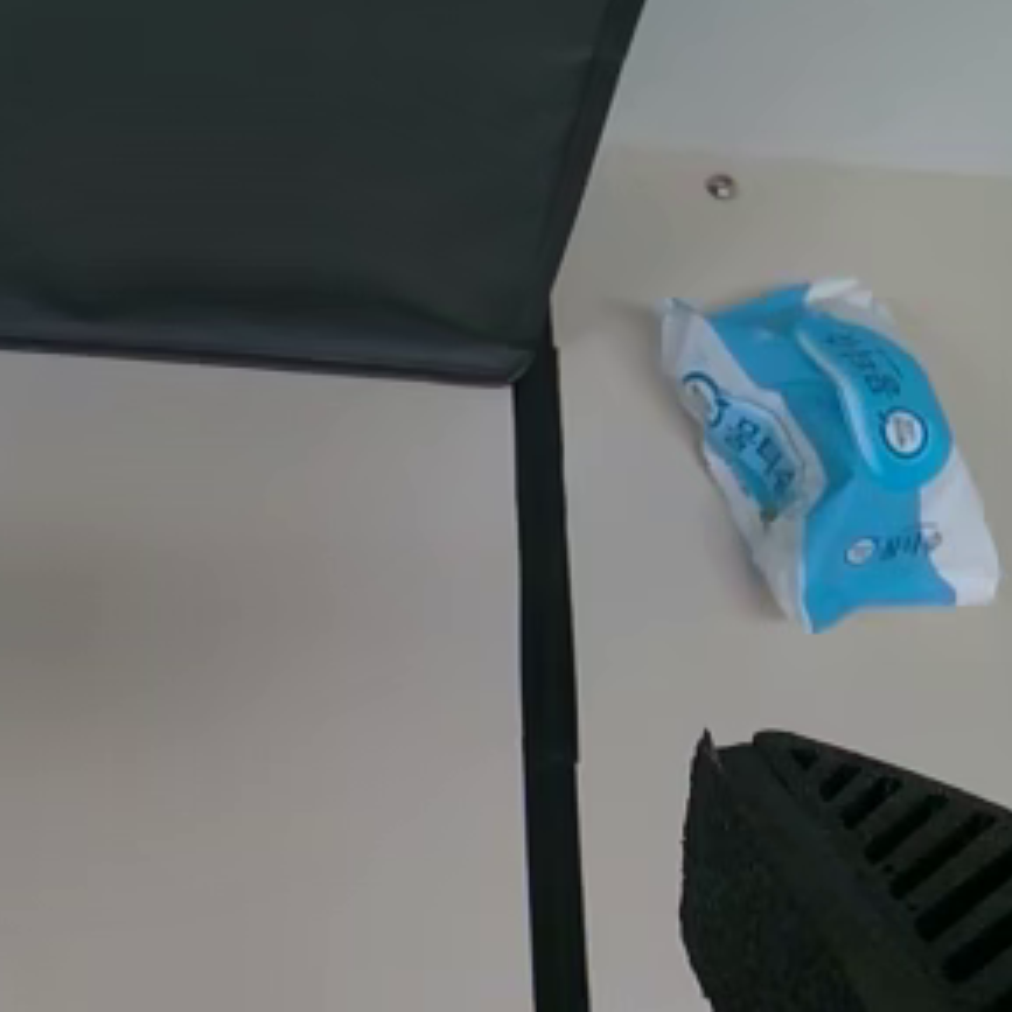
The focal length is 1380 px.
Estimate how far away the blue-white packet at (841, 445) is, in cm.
47.6
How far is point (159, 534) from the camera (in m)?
0.496
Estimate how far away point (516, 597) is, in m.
0.497
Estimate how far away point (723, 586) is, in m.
0.505
